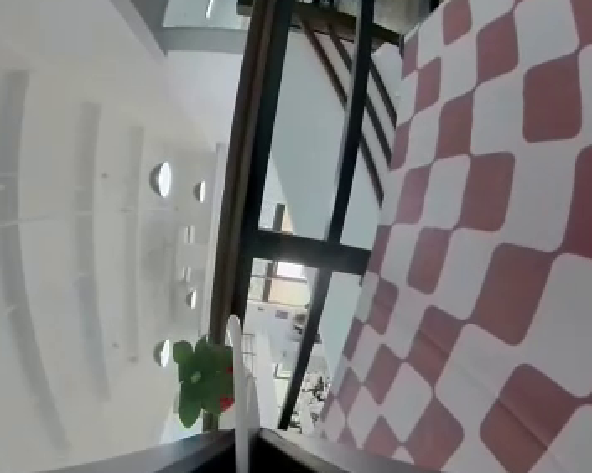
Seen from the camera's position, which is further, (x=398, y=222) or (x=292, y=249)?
(x=292, y=249)

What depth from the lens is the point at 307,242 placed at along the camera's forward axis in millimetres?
533

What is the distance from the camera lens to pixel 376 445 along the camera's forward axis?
292mm

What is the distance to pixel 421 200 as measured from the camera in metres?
0.360

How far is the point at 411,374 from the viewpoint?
0.286 m

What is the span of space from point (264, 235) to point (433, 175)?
0.316 metres

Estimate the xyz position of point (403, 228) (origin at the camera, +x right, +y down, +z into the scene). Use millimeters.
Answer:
(165, -16, 393)

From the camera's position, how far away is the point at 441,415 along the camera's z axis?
217mm

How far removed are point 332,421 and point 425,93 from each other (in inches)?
24.18

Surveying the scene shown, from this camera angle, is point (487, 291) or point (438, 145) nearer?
point (487, 291)

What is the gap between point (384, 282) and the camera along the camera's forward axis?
1.338ft

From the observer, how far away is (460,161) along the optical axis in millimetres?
298

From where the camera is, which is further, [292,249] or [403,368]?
[292,249]

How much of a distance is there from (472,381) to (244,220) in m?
0.440

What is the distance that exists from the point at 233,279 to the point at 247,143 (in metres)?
0.268

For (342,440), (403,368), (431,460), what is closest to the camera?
(431,460)

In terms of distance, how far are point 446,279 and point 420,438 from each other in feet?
0.626

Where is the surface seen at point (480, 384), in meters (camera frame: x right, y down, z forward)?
(0.182, 0.127, 0.192)

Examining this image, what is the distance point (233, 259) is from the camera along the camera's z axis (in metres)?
0.495

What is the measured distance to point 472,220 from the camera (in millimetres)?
265

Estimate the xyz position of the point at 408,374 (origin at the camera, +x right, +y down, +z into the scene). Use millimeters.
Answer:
(154, 172, 292)

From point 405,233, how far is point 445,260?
0.099 m

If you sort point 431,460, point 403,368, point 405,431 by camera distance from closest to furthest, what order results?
point 431,460 < point 405,431 < point 403,368
